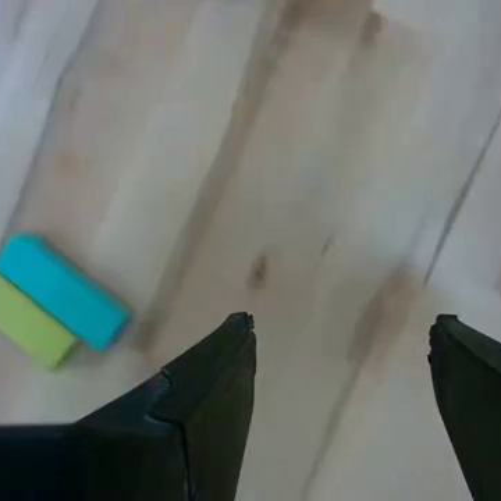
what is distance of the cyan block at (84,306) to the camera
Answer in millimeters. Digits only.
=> 237
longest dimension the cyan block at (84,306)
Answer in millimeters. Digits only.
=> 78
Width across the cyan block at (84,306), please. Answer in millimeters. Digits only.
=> 27
